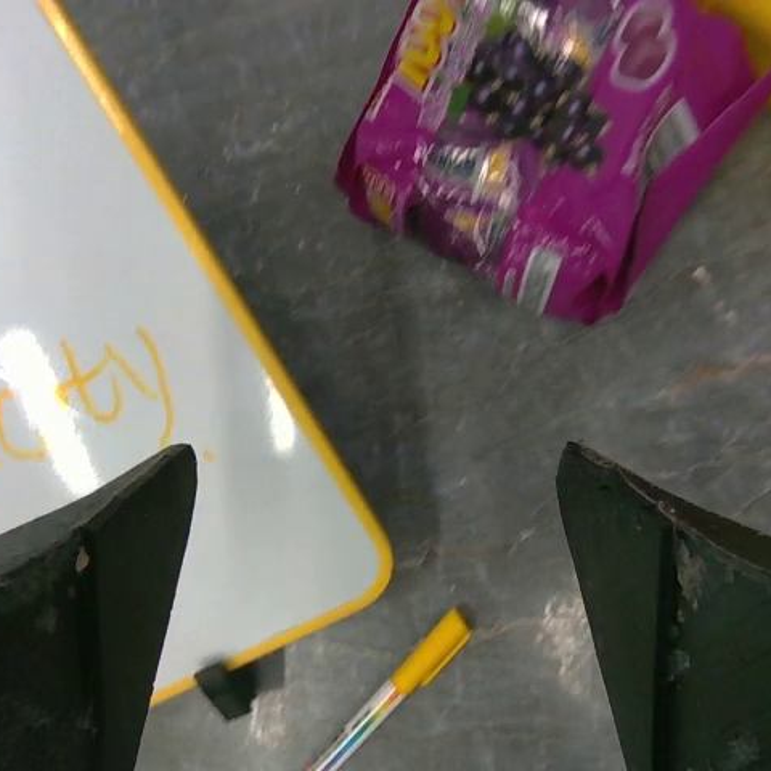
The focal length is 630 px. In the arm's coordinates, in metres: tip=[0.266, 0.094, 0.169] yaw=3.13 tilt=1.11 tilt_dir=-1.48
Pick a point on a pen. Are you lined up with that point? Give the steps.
Pen: pixel (450, 635)
Going straight down, the gripper lands at: (448, 493)
Error right in the image ≈ 0.000 m
Error up in the image ≈ -0.063 m
Image right, in the arm's axes = (cos(yaw), sin(yaw)) = (cos(3.13), sin(3.13)) = (-1.000, 0.012)
Image up, in the arm's axes = (-sin(yaw), cos(yaw)) = (-0.012, -1.000)
Move = error right · image right + error up · image up = 0.000 · (-1.000, 0.012) + (-0.063) · (-0.012, -1.000) = (0.001, 0.063) m
Goal = tip + move = (0.266, 0.094) + (0.001, 0.063) = (0.267, 0.157) m
Distance to move = √(0.001² + 0.063²) = 0.063 m
Lined up (within 0.02 m)? 0.063 ≥ 0.02, so no
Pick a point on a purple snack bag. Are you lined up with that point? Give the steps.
Purple snack bag: pixel (537, 137)
Going straight down, the gripper lands at: (448, 493)
Error right in the image ≈ 0.049 m
Error up in the image ≈ 0.145 m
Image right, in the arm's axes = (cos(yaw), sin(yaw)) = (cos(3.13), sin(3.13)) = (-1.000, 0.012)
Image up, in the arm's axes = (-sin(yaw), cos(yaw)) = (-0.012, -1.000)
Move = error right · image right + error up · image up = 0.049 · (-1.000, 0.012) + 0.145 · (-0.012, -1.000) = (-0.051, -0.144) m
Goal = tip + move = (0.266, 0.094) + (-0.051, -0.144) = (0.215, -0.050) m
Distance to move = √((-0.051)² + (-0.144)²) = 0.153 m
Lined up (within 0.02 m)? 0.153 ≥ 0.02, so no
